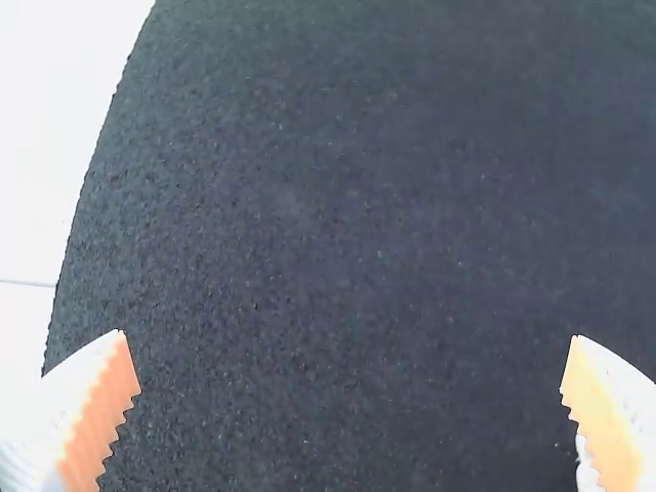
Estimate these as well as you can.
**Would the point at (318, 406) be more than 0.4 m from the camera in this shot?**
no

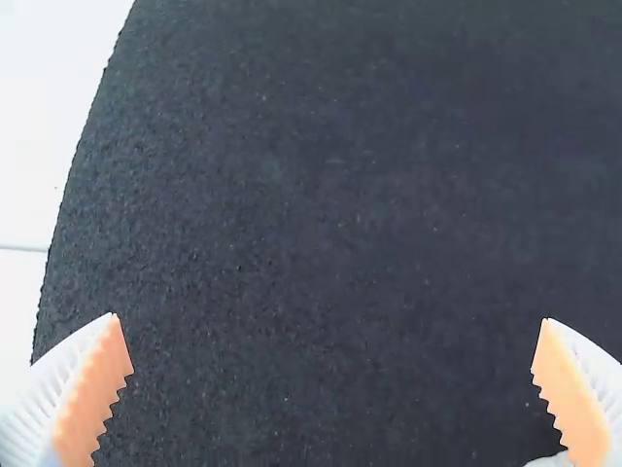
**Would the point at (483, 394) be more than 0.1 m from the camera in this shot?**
yes

